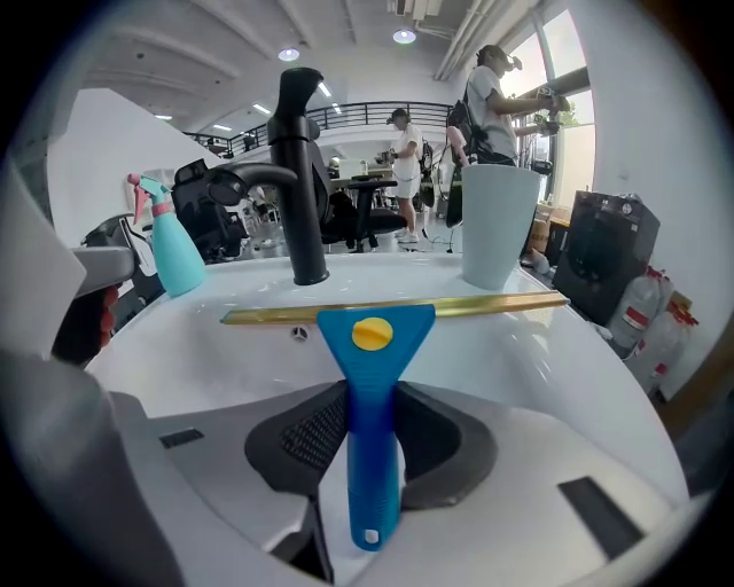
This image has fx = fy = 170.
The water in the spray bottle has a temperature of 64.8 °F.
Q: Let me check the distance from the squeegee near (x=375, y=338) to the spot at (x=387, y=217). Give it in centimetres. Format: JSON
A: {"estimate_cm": 89.2}
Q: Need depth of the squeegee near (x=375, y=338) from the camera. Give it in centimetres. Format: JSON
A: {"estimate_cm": 11.0}
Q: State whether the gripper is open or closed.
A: Closed around a blue handle
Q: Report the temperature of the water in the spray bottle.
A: The water in the spray bottle is at 64.8 °F.
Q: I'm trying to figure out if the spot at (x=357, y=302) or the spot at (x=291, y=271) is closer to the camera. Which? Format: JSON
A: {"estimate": "spot at (x=357, y=302)"}
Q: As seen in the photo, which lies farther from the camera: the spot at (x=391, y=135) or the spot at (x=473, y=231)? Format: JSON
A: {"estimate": "spot at (x=391, y=135)"}
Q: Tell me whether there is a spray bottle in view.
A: Yes, there is a spray bottle on the left side.
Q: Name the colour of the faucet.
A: Black
